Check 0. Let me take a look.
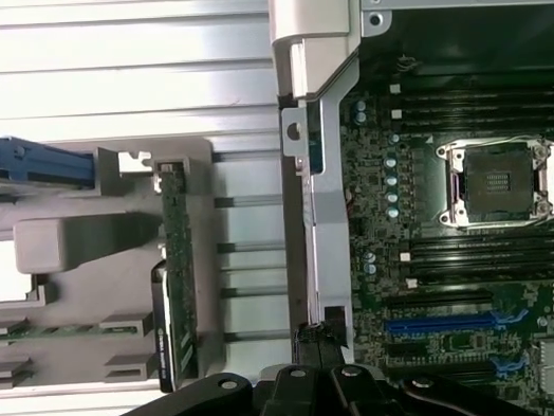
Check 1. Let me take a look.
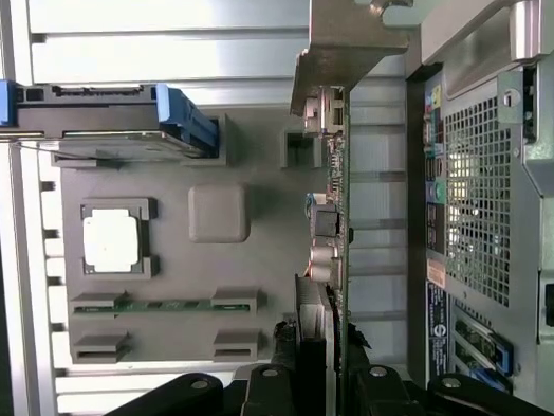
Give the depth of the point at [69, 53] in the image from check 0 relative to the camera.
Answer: About 37.1 centimeters
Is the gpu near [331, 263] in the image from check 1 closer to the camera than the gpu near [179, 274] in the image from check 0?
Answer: Yes
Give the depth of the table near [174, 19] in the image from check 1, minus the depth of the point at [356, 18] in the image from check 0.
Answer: 14.8 centimeters
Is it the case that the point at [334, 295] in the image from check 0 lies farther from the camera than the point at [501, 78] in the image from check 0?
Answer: No
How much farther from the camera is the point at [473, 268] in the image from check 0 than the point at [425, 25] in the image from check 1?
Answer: 6.1 centimeters
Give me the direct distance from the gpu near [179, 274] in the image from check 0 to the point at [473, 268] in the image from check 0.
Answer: About 23.8 centimeters
